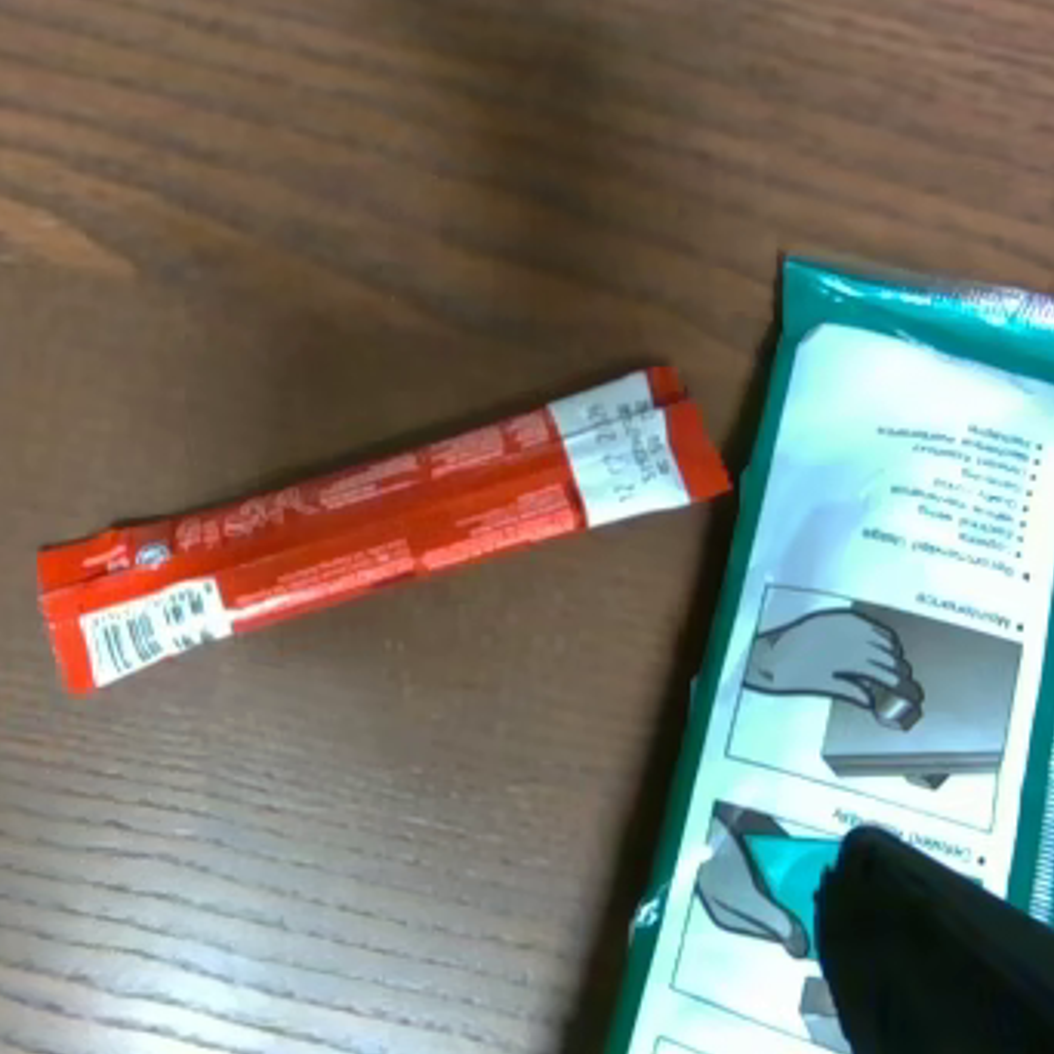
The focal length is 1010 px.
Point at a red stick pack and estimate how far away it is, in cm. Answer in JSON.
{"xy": [158, 587], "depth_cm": 22.9}
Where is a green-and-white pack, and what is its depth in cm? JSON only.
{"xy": [1037, 661], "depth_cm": 19.9}
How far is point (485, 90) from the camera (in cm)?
24.8
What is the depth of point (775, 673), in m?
0.21
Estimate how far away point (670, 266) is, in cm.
24.4
